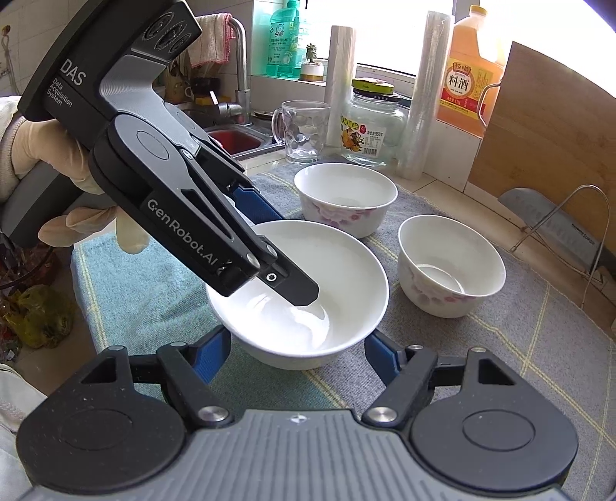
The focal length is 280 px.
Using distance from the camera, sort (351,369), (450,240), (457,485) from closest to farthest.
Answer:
(457,485) → (351,369) → (450,240)

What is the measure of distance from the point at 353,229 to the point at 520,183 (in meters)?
0.26

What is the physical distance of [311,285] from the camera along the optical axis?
5.73 inches

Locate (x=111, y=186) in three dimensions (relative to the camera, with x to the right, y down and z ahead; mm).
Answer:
(-63, -26, 80)

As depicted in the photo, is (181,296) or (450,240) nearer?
(181,296)

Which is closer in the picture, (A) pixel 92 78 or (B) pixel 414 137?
(A) pixel 92 78

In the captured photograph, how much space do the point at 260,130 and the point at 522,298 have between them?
1.970 ft

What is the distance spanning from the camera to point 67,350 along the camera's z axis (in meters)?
1.00

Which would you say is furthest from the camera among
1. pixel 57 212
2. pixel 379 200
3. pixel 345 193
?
pixel 345 193

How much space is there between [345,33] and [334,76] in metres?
0.09

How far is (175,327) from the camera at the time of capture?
0.694ft

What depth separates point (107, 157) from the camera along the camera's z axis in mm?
77

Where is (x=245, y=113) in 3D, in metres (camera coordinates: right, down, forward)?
(-0.127, -0.362, 0.622)

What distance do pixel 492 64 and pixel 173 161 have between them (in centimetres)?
50.3

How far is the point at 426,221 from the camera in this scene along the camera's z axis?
0.26 m

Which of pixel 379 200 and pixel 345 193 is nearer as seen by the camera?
pixel 379 200

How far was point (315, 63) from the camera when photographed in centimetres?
59.7

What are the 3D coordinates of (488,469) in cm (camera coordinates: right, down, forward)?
(3.4, 3.7, 3.2)

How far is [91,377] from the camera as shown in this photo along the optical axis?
6.5 centimetres

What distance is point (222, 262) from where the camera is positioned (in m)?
0.10

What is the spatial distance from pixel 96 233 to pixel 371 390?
347 millimetres

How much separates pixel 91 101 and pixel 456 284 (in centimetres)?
31.4

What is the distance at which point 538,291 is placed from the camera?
10.51 inches
